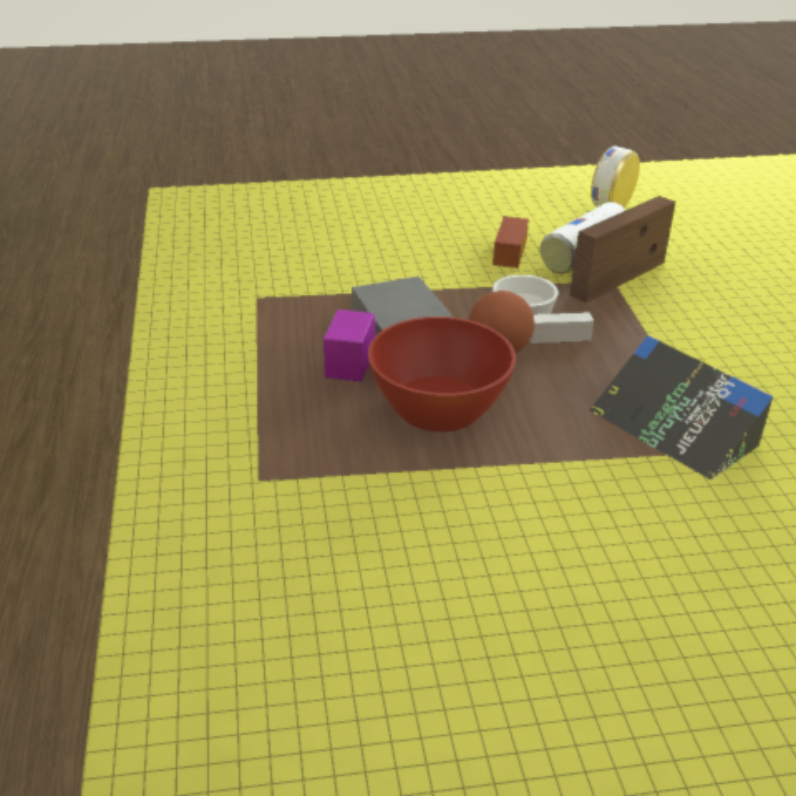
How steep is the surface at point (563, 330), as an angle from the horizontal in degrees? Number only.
89

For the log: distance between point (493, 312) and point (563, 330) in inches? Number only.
4.1

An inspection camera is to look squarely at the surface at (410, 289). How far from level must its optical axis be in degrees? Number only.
90

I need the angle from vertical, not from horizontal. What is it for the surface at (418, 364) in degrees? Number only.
30

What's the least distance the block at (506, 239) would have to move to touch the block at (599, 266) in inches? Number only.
3.4

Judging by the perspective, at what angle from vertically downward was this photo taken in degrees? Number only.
55

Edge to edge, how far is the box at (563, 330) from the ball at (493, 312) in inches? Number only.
0.3

